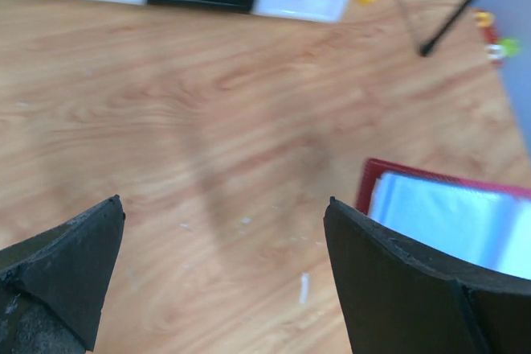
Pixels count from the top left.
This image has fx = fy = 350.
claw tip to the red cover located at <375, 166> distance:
13.3 cm
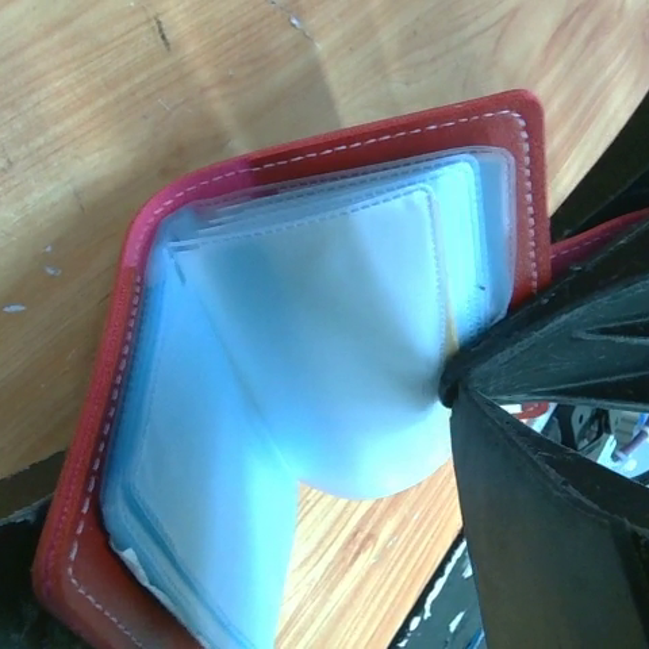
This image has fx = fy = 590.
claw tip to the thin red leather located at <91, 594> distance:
7.8 cm
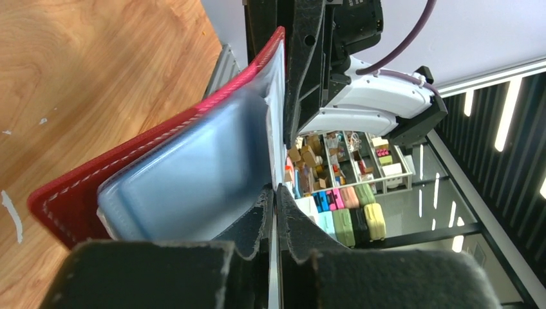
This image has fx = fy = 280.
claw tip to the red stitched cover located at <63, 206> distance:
9.2 cm
